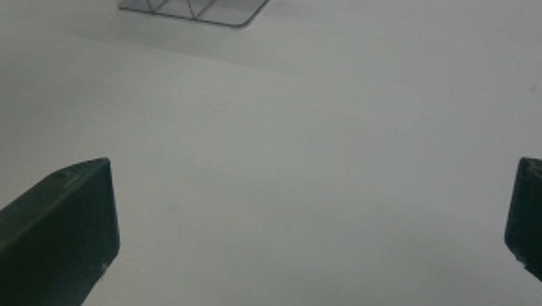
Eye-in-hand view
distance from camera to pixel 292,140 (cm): 21.2
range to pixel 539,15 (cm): 24.4
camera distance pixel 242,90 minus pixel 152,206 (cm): 4.4
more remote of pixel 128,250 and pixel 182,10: pixel 182,10
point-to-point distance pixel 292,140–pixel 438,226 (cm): 8.1
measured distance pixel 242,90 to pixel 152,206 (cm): 8.8
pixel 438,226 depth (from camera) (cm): 16.9
